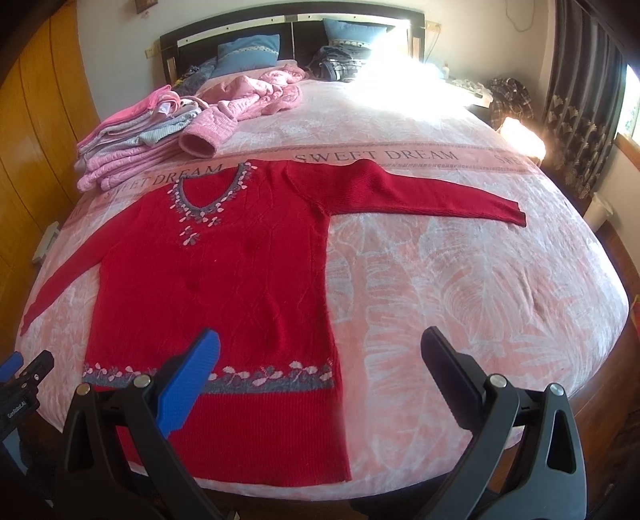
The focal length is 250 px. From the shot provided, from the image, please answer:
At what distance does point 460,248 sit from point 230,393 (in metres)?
0.382

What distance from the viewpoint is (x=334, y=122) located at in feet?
2.138

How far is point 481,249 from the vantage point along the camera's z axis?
34.5 centimetres

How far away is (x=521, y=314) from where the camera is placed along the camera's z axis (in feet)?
0.882

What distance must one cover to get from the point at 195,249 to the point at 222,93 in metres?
0.777

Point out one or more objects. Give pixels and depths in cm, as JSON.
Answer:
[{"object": "pink bedspread", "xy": [459, 280], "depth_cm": 31.4}, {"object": "red knitted sweater", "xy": [223, 280], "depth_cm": 31.9}, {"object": "loose pink jacket", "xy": [247, 100], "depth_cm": 71.3}]

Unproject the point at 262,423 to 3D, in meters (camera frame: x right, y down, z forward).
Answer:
(-0.061, 0.169, 0.212)

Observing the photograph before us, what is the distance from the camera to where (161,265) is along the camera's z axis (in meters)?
0.337

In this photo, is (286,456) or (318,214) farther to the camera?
(318,214)

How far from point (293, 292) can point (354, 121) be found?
604 millimetres

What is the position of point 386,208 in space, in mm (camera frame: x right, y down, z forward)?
(109, -91, 395)

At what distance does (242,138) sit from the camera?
23.72 inches

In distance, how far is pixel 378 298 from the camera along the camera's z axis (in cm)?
30.4

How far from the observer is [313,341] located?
0.271 m

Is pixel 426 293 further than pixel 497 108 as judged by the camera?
No

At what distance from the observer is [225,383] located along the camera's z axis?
0.238m

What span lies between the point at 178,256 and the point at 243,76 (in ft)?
2.595

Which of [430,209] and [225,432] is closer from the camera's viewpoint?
[225,432]
